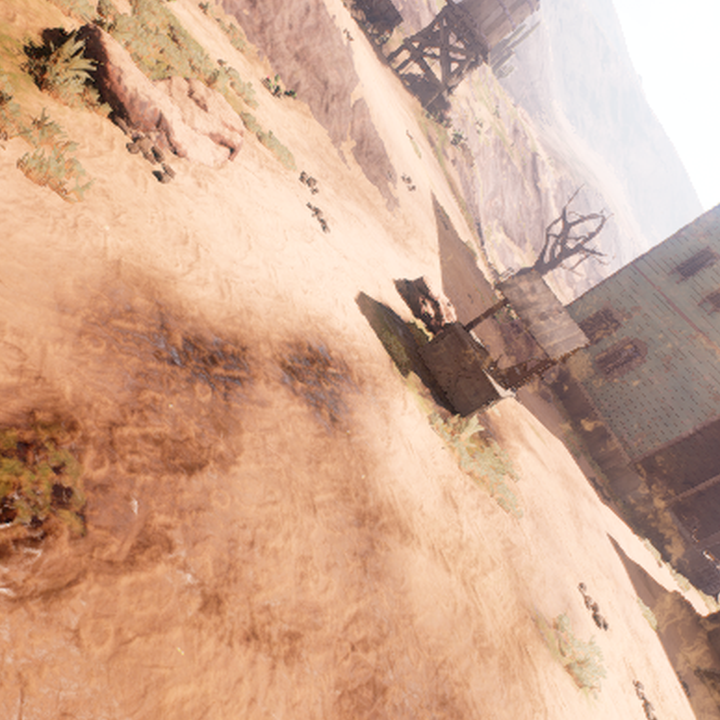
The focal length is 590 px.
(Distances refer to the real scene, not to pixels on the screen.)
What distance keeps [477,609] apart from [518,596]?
132 cm

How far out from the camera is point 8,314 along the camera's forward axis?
348cm

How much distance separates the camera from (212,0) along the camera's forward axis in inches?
564

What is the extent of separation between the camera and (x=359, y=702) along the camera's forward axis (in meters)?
4.02

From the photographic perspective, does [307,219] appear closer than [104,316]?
No

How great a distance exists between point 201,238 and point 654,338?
1978 cm

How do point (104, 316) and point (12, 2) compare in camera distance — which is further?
point (12, 2)

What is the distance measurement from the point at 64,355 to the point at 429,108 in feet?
106

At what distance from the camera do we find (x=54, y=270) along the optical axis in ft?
13.4

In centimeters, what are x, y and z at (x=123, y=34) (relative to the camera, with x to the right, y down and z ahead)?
(-303, -414, 742)

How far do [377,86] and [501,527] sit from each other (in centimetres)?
1608

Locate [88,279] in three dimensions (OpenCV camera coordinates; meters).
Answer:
(-2.07, -0.61, 4.35)

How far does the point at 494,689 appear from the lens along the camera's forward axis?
550cm

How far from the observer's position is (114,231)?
5026 millimetres

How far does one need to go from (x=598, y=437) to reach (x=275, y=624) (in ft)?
64.2

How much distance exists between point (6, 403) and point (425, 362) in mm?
8092

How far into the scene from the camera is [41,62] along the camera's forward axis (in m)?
5.63

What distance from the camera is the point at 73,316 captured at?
156 inches

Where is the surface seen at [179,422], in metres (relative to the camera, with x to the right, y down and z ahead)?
(-1.33, 0.46, 4.21)

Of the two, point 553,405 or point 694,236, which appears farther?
point 694,236

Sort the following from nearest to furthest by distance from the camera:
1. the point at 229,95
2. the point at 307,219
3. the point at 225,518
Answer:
the point at 225,518 → the point at 307,219 → the point at 229,95

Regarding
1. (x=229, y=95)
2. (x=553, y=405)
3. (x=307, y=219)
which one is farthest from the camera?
(x=553, y=405)

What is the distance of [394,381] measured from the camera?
8757mm
